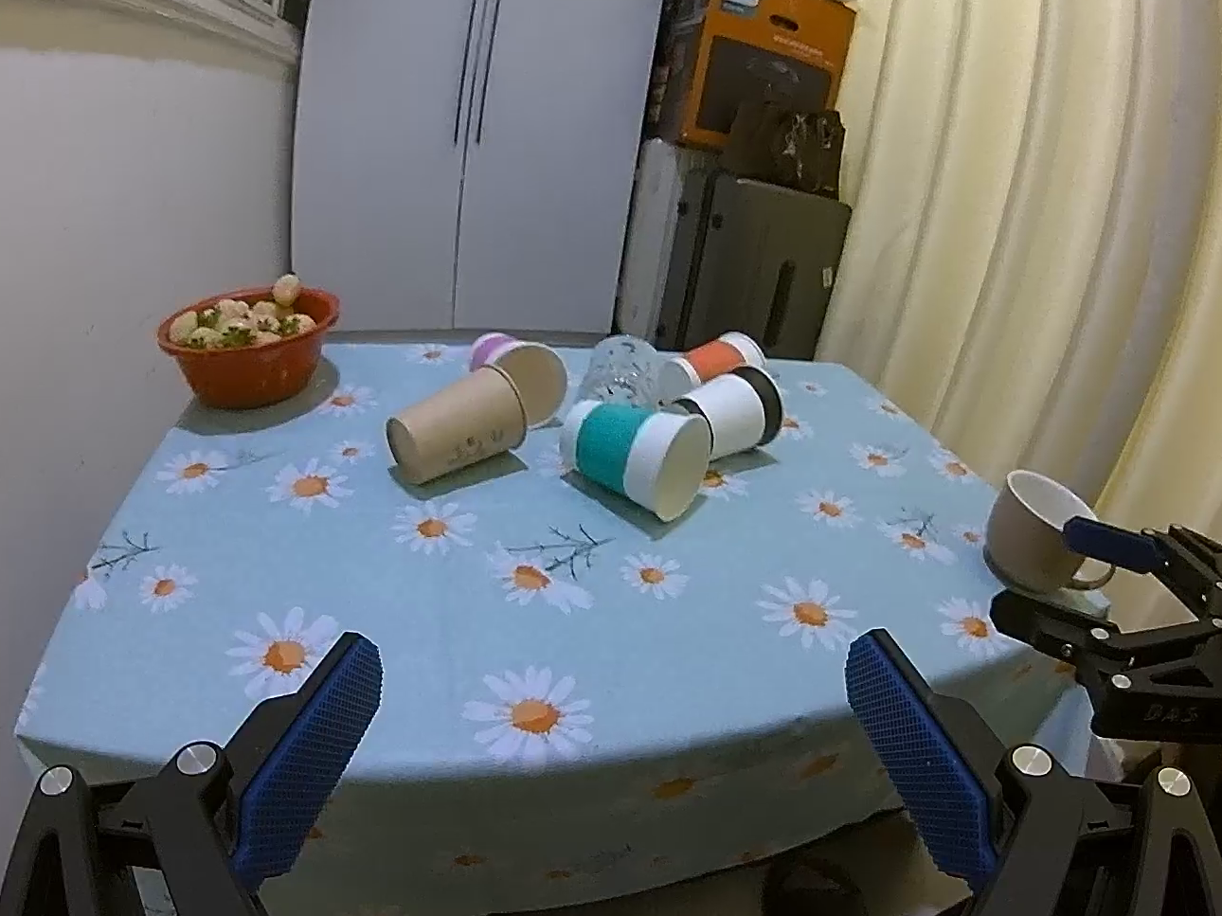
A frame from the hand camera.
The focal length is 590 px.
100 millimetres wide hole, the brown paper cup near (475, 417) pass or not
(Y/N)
Y.
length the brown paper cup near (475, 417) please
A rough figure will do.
Around 100 millimetres.
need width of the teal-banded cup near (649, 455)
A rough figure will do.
Around 62 millimetres.
